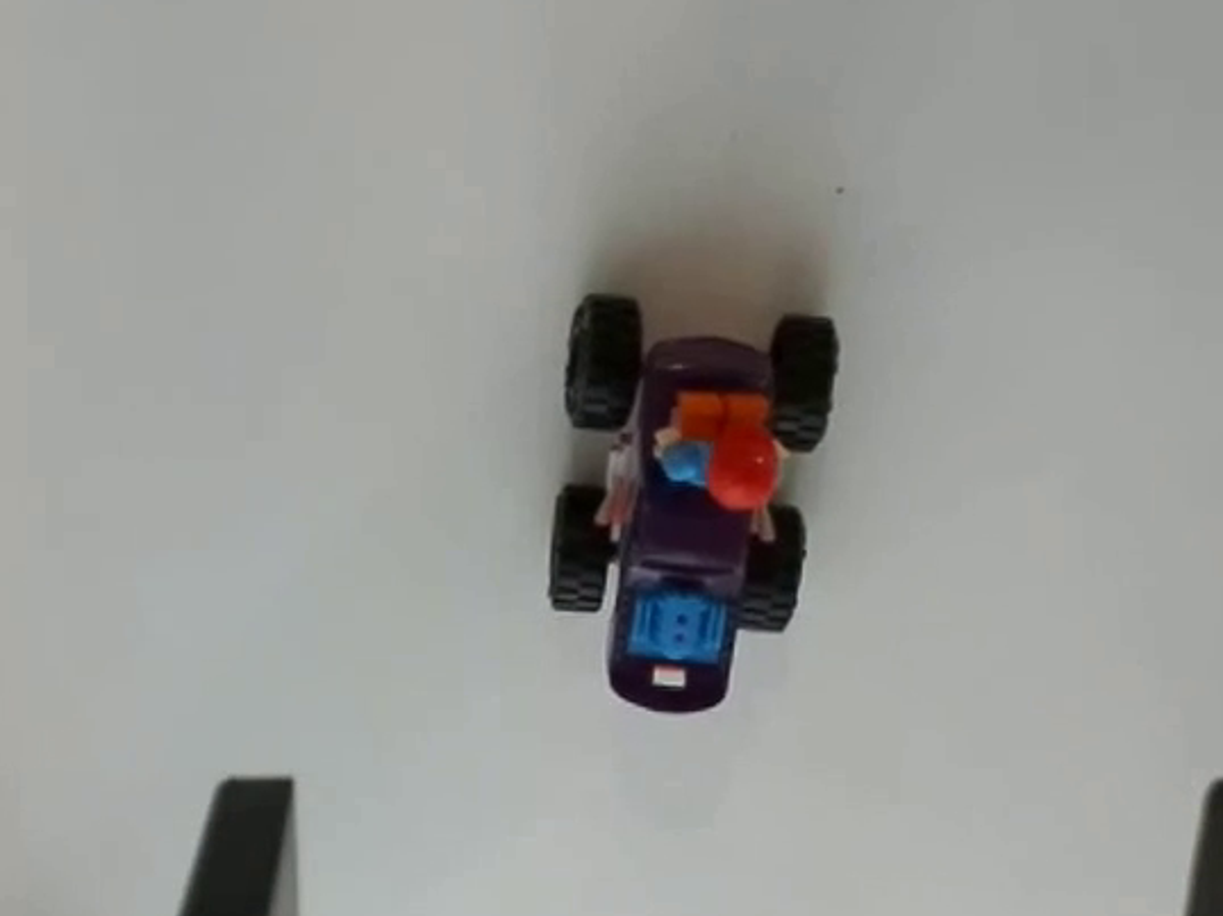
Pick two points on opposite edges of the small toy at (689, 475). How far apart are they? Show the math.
True size ≈ 7.5 cm
Endpoints: (666, 712), (704, 337)
Size in pixels = √((704 − 666)² + (712 − 337)²) = 377 px
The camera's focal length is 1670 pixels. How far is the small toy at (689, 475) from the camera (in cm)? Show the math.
Distance from the camera = focal length × true size ÷ size in pixels = 1670 × 7.5 ÷ 377 = 33.2 cm
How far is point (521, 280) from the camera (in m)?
0.351
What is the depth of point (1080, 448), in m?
0.356
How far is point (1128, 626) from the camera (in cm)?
37.1
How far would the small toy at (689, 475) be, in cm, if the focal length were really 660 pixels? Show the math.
Distance from the camera = focal length × true size ÷ size in pixels = 660 × 7.5 ÷ 377 = 13.1 cm
